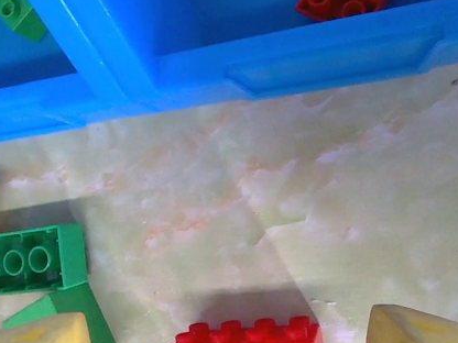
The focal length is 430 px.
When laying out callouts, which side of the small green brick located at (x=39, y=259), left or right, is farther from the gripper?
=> left
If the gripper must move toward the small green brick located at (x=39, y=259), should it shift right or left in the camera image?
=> left
